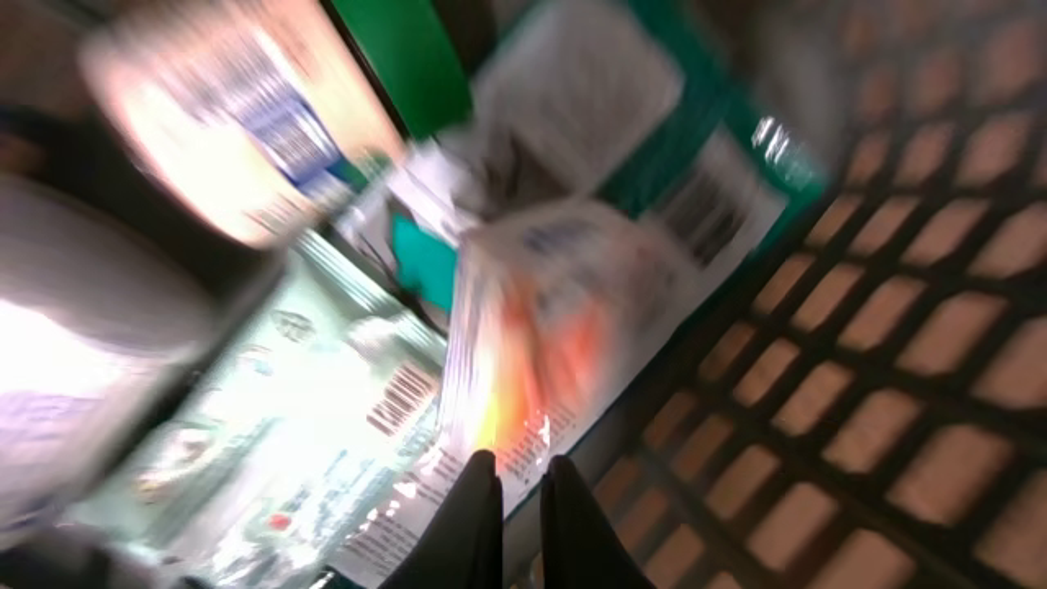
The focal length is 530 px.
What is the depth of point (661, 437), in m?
0.214
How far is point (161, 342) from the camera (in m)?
0.146
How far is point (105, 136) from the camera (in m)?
0.177
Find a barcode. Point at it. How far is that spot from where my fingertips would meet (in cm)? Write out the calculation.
Where the fingertips would meet: at (521, 483), depth ~ 9.5 cm
Barcode: at (409, 393), depth ~ 19.2 cm
Forward = object depth - fingertip depth = 19.2 - 9.5 = 9.7 cm
Right of the fingertips ~ -4.1 cm
Down from the fingertips ~ 0.2 cm
Total distance = sqrt(forward**2 + right**2 + down**2) = sqrt(9.7**2 + (-4.1)**2 + 0.2**2) = 10.5 cm
